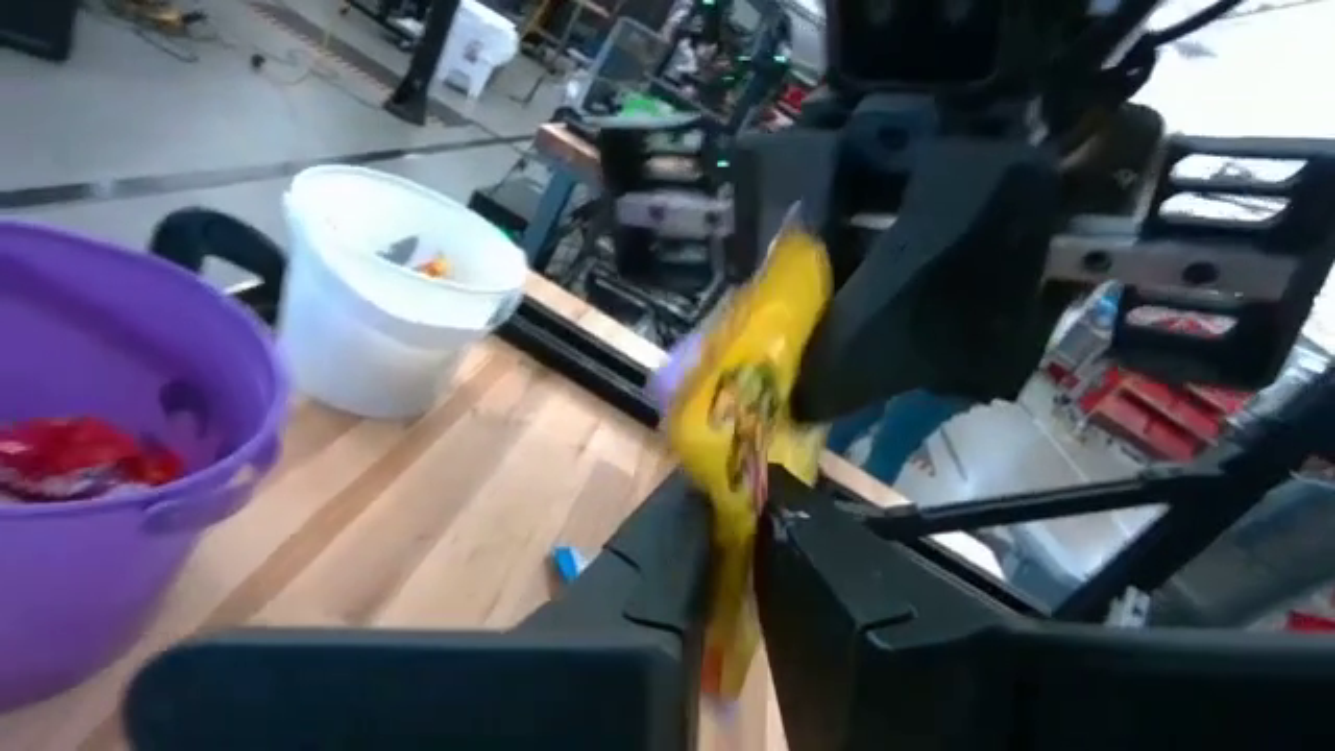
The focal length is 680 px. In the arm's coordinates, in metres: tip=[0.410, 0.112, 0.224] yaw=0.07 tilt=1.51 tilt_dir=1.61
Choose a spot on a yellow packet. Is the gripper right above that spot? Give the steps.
Yellow packet: at (745, 407)
Where the gripper would land: (734, 499)
Error right in the image ≈ -0.010 m
Error up in the image ≈ -0.007 m (as if seen from straight overhead; perspective puts the point's pixel above the landing spot)
Image right, in the arm's axes = (cos(yaw), sin(yaw)) = (cos(0.07), sin(0.07)) = (0.998, 0.070)
Image up, in the arm's axes = (-sin(yaw), cos(yaw)) = (-0.070, 0.998)
Move = error right × image right + error up × image up = -0.010 × (0.998, 0.070) + (-0.007) × (-0.070, 0.998) = (-0.009, -0.008) m
New position = tip + move = (0.410, 0.112) + (-0.009, -0.008) = (0.401, 0.104) m
Length of the move = √((-0.009)² + (-0.008)²) = 0.012 m
Lined up (within 0.02 m)? 0.012 < 0.02, so yes
